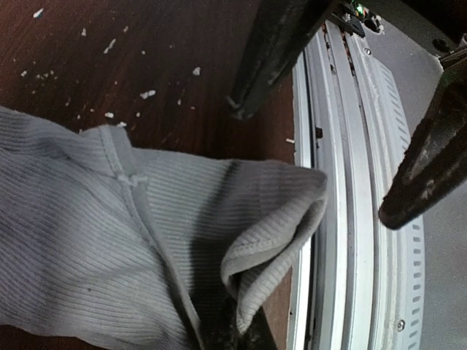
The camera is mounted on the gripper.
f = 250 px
- Give a pixel on a metal rail, and its distance along the optical axis in inches.
- column 344, row 219, 5.9 inches
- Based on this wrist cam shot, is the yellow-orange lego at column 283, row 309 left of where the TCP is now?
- Not in view.
- Locate the cloth with one point.
- column 87, row 254
